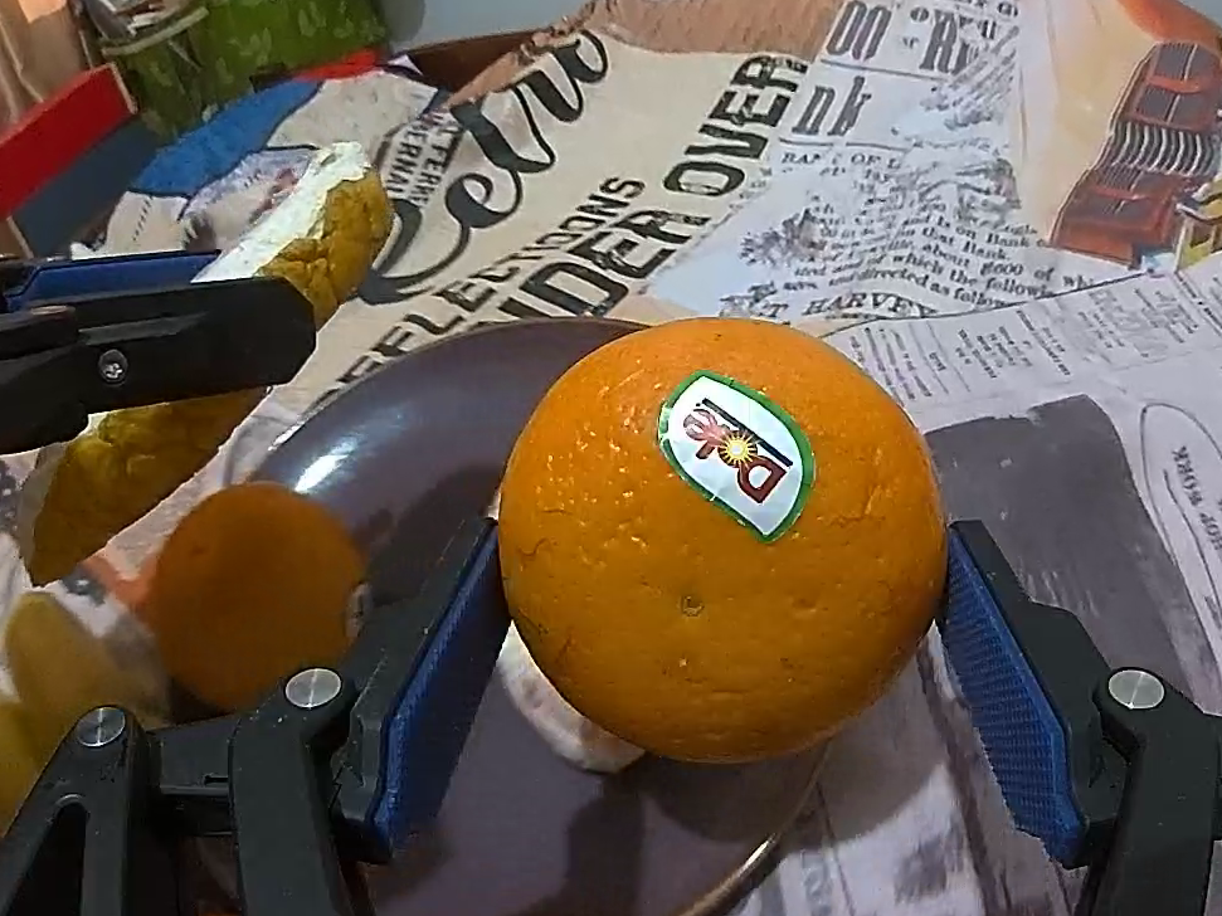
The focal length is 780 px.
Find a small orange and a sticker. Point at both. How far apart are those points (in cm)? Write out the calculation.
Small orange: at (723, 511), depth ~ 8.8 cm
Sticker: at (723, 432), depth ~ 9.1 cm
Difference across the image ~ 0.9 cm
Depth difference = 9.1 - 8.8 = 0.3 cm
Straight-line distance = sqrt(difference across the image**2 + depth difference**2) = sqrt(0.9**2 + 0.3**2) = 0.9 cm
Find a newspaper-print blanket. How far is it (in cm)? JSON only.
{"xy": [1169, 352], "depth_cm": 22.3}
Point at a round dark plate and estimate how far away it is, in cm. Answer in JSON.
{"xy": [548, 875], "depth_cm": 13.3}
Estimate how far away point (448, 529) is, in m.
0.207
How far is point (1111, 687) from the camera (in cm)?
7.1
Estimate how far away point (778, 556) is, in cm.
8.8
